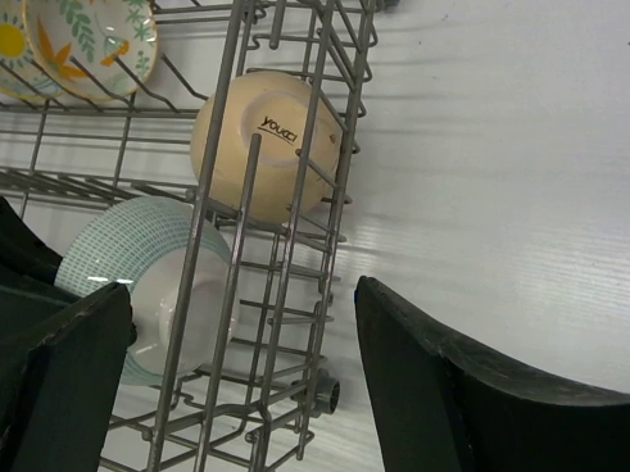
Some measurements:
The separation between the fingertips and the floral bowl at (87,16) measures 404 mm.
In the gripper's forward direction, the gap from the tips to the dish rack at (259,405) measures 11 mm.
The off-center distance of the tan bowl at (267,101) from the gripper centerline is 11 mm to the right.
To be level with the tan bowl at (267,101), the gripper must still advance 181 mm.
In the left-right direction, the dish rack is displaced from the claw by 5 mm to the right.
